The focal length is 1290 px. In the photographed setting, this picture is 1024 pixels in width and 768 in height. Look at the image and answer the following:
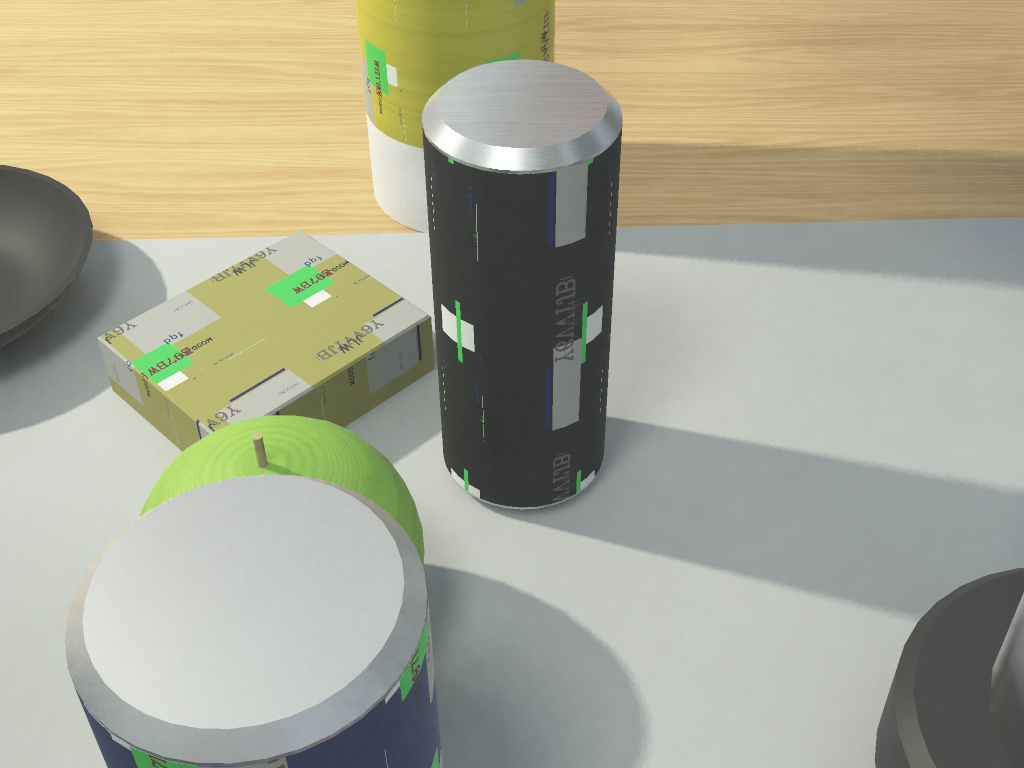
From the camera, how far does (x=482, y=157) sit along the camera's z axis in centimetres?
32.5

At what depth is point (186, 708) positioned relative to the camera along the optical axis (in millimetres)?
218

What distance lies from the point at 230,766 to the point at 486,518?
200 millimetres

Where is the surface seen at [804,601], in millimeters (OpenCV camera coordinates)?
(87, 65, 386)

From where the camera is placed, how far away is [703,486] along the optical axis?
0.420m

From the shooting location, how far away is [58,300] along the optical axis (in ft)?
1.509

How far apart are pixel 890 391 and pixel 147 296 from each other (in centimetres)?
27.7

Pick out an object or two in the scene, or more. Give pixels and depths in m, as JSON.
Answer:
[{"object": "can", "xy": [522, 275], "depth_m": 0.345}]

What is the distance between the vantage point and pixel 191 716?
0.712ft

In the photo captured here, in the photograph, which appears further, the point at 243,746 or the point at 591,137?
the point at 591,137

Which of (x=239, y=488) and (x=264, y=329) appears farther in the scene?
(x=264, y=329)

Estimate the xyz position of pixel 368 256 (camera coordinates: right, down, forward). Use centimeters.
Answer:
(-5.7, -5.1, 51.3)

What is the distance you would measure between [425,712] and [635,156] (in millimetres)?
364

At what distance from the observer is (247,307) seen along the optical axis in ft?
1.473

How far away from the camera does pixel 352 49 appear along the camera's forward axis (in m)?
0.639

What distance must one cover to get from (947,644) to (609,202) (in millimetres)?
144

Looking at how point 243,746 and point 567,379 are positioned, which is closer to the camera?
point 243,746

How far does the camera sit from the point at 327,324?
442 millimetres
